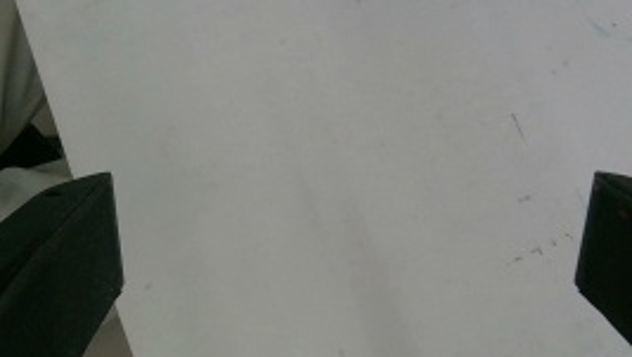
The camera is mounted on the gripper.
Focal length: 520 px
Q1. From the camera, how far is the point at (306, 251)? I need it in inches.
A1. About 10.8 in

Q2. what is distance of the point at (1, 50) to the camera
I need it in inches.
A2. About 18.0 in

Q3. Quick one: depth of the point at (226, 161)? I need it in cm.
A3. About 28.3 cm

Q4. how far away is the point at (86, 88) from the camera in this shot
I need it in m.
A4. About 0.291 m

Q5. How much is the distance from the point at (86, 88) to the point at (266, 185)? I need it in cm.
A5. About 12.0 cm

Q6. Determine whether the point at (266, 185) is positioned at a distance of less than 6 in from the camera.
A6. No

